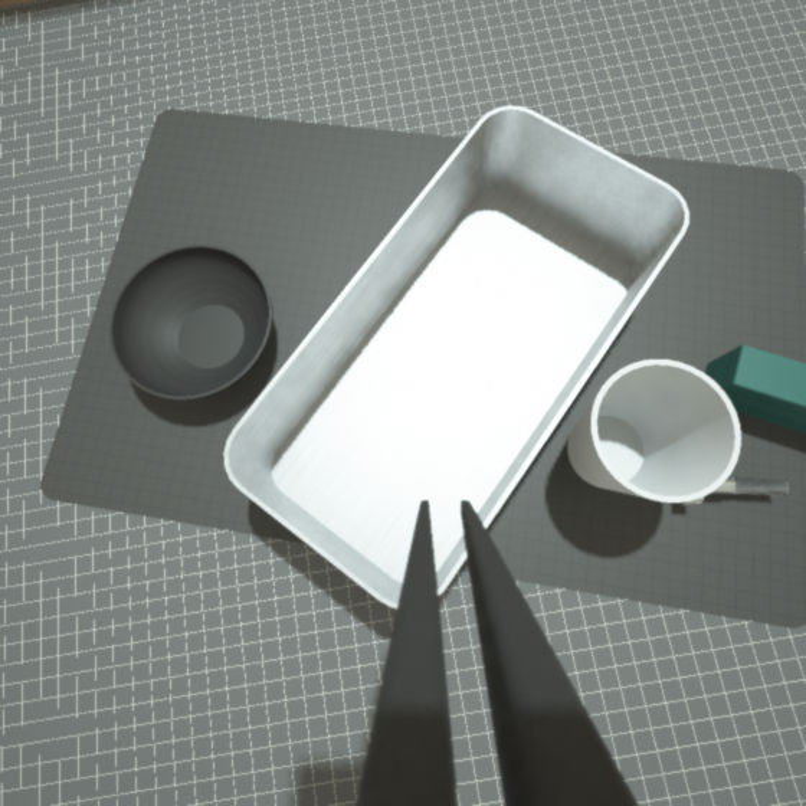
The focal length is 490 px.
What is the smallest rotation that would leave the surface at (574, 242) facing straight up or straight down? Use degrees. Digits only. 0
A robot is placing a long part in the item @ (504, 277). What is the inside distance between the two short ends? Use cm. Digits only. 31
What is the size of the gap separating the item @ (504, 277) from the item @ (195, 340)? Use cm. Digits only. 4
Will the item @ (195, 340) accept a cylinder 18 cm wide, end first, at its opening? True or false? False
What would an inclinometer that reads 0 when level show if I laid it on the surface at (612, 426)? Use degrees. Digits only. 0
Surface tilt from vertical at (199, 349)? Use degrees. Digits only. 90
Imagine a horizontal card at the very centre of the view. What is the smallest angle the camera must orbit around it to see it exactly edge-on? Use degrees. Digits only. 77
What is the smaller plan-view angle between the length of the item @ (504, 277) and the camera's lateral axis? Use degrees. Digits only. 54
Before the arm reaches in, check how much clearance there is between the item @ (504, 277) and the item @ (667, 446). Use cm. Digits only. 1
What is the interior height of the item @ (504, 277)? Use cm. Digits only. 8
